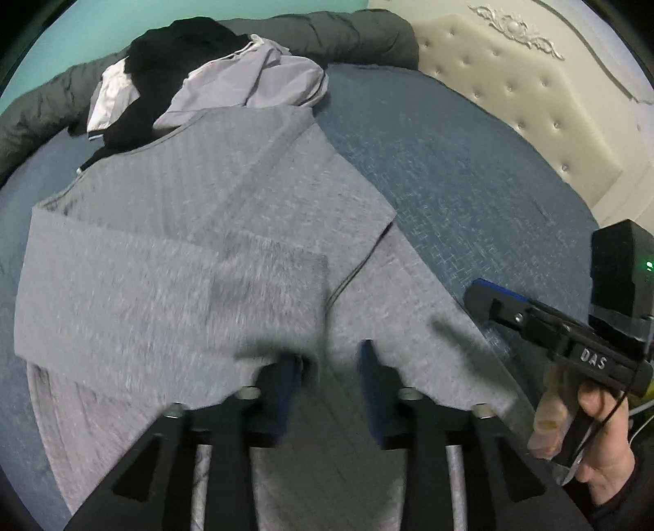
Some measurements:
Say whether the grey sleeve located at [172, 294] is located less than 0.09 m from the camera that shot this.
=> no
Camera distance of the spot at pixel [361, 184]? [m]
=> The spot at pixel [361, 184] sits about 0.268 m away.
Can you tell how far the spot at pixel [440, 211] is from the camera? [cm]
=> 30.9 cm or so.
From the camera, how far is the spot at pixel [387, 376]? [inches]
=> About 3.6 in from the camera.
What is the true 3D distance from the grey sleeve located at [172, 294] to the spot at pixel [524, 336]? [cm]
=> The distance is about 25.8 cm.
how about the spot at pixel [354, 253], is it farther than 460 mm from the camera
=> no
